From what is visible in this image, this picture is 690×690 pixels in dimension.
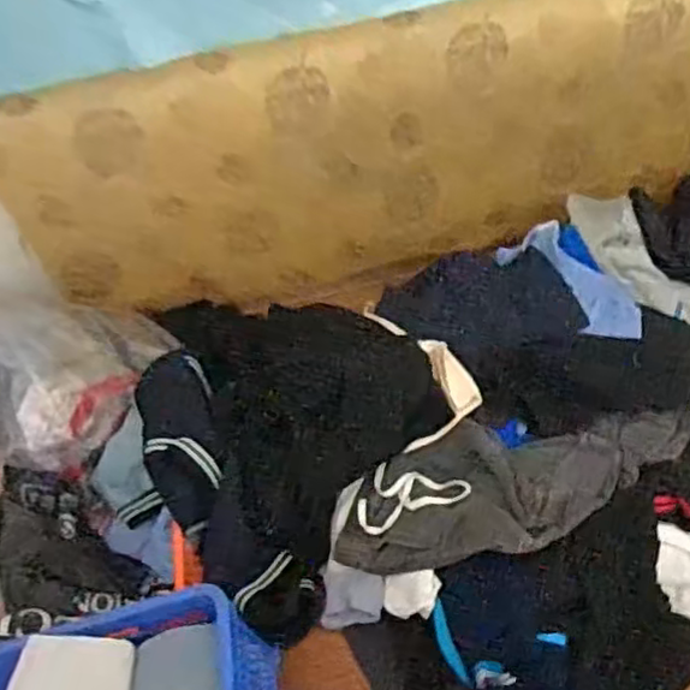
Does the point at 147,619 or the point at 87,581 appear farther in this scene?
the point at 87,581

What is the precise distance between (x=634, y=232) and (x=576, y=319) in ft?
0.78

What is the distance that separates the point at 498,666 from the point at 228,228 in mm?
961

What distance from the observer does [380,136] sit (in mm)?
1550

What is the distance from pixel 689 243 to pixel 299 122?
2.445 ft

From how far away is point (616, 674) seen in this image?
1012 mm

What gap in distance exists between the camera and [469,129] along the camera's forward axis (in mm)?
1551

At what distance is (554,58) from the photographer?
4.851 ft

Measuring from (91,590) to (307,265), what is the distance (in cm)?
75.0

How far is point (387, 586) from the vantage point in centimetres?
117.1

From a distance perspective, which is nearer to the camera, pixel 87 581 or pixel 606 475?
pixel 606 475

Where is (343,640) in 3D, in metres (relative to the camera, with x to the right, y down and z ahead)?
(-0.005, 0.469, 1.169)

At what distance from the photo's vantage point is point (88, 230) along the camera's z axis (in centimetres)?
154.4

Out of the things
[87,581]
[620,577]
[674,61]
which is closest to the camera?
[620,577]

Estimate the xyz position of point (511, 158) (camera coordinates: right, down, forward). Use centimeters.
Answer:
(33.7, -35.0, 158.5)

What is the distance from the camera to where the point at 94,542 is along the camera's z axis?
54.58 inches

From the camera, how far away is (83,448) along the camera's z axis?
143.3 centimetres

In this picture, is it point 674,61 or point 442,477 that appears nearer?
point 442,477

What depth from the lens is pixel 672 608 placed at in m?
1.05

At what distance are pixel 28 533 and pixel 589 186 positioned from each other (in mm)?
1235

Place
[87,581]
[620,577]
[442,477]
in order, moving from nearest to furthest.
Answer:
1. [620,577]
2. [442,477]
3. [87,581]

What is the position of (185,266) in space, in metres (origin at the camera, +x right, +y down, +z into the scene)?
(-0.281, -0.125, 1.595)

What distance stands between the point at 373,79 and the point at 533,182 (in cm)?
36.9
